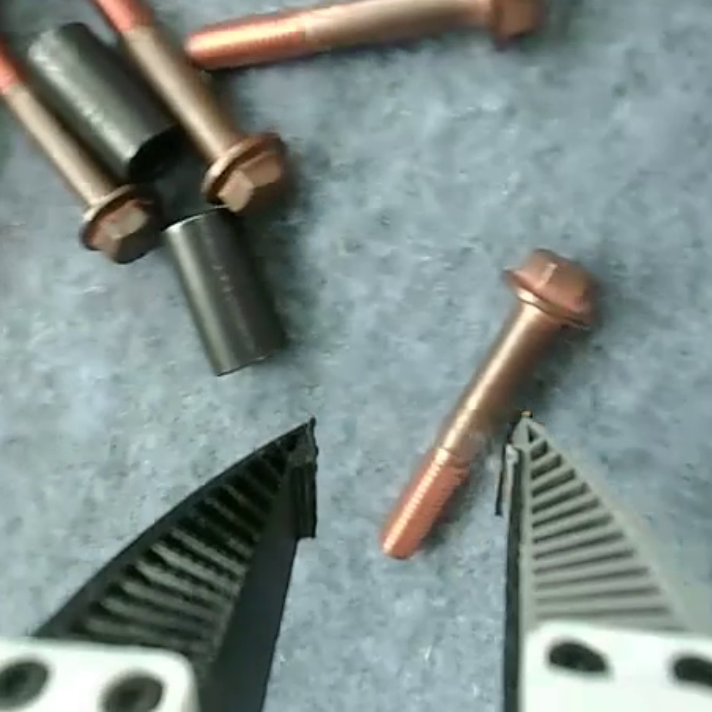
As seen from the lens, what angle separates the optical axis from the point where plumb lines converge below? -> ~17 deg
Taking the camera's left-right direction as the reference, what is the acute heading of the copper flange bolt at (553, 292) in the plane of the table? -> ~67 deg
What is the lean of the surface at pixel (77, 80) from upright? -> ~87 deg
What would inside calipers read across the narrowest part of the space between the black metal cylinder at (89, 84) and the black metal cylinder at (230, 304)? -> ~0.014 m
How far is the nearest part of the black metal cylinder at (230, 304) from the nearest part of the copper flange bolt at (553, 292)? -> ~0.037 m
